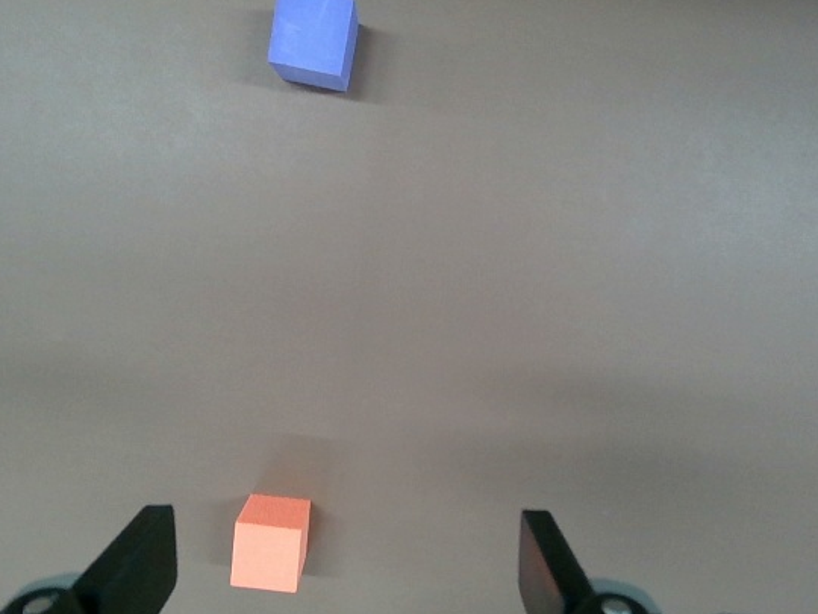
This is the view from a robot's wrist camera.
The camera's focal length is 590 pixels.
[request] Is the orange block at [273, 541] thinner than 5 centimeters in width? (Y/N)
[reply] N
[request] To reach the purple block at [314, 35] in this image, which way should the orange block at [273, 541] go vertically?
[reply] up
